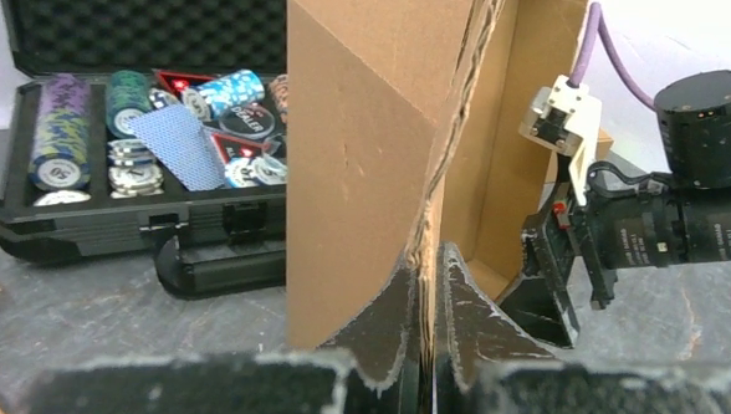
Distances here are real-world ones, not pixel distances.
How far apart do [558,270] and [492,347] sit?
275 millimetres

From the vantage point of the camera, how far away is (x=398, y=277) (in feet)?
0.377

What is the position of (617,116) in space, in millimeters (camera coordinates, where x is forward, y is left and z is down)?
(757, -377, -136)

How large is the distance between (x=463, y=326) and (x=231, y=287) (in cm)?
38.1

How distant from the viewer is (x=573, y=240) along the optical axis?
346 mm

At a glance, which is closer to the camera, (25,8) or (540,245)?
(540,245)

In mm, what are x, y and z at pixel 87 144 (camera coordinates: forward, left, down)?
(476, 227, -52)

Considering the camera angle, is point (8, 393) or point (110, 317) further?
point (110, 317)

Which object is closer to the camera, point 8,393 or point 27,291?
point 8,393

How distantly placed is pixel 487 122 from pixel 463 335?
0.306 meters

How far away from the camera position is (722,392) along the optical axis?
1.17 inches

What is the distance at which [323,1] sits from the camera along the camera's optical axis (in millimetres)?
206

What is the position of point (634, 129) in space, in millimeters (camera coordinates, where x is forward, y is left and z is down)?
(742, -397, -113)

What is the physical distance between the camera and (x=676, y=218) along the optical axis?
1.038 ft

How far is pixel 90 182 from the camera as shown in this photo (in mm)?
449

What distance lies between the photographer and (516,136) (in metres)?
0.378

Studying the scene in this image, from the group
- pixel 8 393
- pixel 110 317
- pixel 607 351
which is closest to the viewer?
pixel 8 393

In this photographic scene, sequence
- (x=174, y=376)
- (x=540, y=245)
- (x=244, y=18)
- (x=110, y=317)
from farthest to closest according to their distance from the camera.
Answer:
(x=244, y=18) → (x=110, y=317) → (x=540, y=245) → (x=174, y=376)

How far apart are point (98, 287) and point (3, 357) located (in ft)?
0.235

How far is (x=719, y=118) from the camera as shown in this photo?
0.883ft

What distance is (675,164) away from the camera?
0.301 m

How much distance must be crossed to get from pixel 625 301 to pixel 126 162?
18.77 inches

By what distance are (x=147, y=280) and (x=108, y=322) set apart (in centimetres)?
4.4
